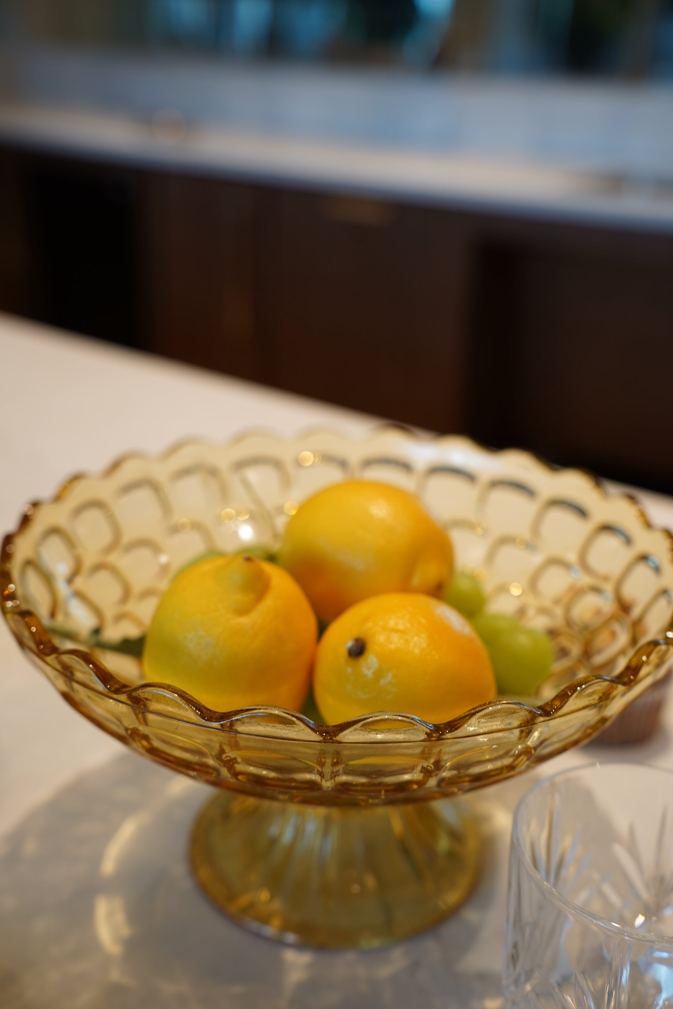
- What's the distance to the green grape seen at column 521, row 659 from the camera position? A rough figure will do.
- 54 centimetres
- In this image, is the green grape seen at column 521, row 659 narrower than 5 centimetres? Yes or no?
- Yes
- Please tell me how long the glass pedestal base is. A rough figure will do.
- 10 centimetres
